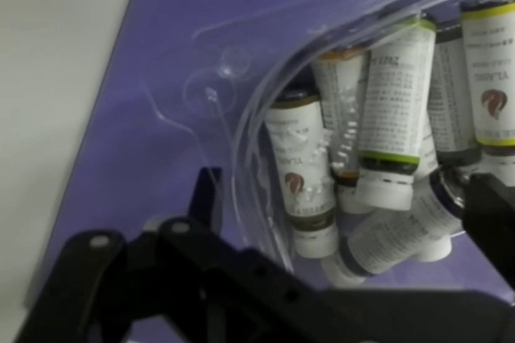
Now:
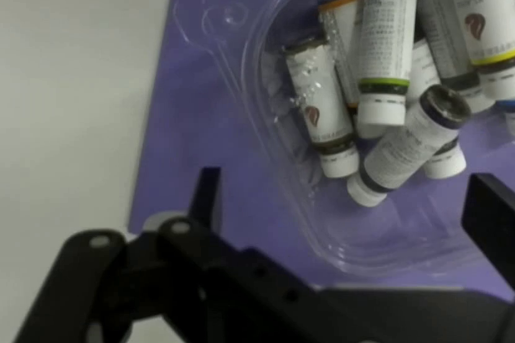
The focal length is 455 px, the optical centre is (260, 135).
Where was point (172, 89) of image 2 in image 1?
[111, 135]
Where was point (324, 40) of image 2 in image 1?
[318, 96]
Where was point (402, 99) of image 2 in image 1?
[411, 180]
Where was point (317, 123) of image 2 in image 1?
[299, 194]
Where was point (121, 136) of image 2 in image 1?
[33, 191]
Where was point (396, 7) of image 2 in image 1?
[415, 72]
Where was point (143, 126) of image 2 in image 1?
[65, 179]
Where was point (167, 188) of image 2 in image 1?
hidden
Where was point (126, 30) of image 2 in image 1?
[55, 53]
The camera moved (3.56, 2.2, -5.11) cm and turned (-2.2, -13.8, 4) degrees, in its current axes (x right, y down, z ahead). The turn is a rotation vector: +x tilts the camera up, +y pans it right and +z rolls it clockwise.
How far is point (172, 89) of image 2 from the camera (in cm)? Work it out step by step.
Same point in image 1: (111, 135)
Lens distortion: small
Without the rotation = (111, 135) rotated by (2.2, 13.8, -4) degrees = (225, 124)
Parallax in x = 225 - 172 = 53 px
Pixels from centre = 225 - 260 = -35 px
Depth = (focal length × move right - pixels from centre × move ahead) / parallax = (455 × 3.56 - (-35) × (-5.11)) / 53 = (1619.8 - 178.85) / 53 = 1440.95 / 53 = 27.2 cm
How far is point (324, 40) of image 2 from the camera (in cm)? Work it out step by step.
Same point in image 1: (318, 96)
Lens distortion: small
Without the rotation = (318, 96) rotated by (2.2, 13.8, -4) degrees = (432, 67)
Parallax in x = 432 - 324 = 108 px
Pixels from centre = 432 - 260 = 172 px
Depth = (focal length × move right - pixels from centre × move ahead) / parallax = (455 × 3.56 - 172 × (-5.11)) / 108 = (1619.8 - (-878.92)) / 108 = 2498.72 / 108 = 23.1 cm
